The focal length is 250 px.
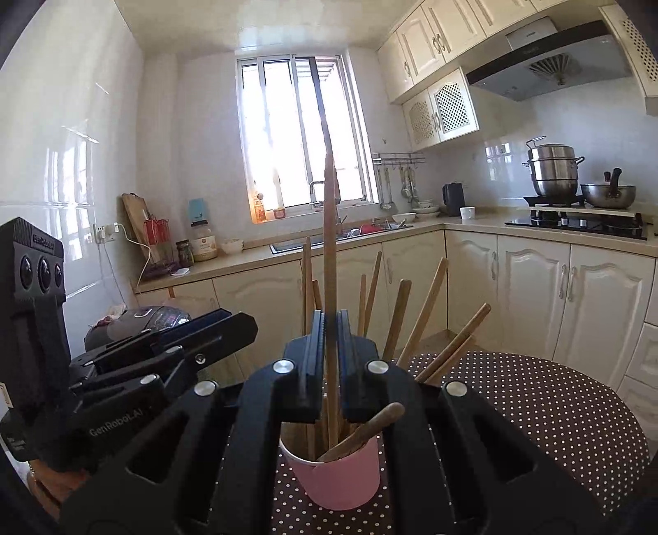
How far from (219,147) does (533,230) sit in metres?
1.917

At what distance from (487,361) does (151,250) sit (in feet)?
4.553

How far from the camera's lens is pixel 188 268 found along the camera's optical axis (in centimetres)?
119.7

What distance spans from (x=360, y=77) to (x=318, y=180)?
102.0 cm

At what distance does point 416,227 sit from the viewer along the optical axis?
1390 millimetres

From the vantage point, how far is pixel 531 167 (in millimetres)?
911

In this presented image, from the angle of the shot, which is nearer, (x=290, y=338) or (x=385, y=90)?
(x=290, y=338)

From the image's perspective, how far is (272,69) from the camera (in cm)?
168.9

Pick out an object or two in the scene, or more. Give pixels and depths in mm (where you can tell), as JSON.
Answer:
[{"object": "rice cooker", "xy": [144, 321], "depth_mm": 513}, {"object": "long upright chopstick", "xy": [329, 231]}, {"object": "round table", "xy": [534, 411]}, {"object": "cup", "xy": [341, 477]}]

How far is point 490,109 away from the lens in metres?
1.225

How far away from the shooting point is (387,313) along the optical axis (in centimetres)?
137.5

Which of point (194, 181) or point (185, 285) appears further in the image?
point (194, 181)

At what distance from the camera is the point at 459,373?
33.7cm

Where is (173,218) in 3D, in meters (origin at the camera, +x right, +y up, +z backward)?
(-1.049, 0.244, -1.443)

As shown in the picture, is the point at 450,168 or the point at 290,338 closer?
the point at 290,338

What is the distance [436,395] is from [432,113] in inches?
79.55

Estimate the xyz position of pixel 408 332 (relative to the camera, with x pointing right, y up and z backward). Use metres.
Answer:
(0.465, -0.467, -1.442)

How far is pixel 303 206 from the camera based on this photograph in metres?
1.865
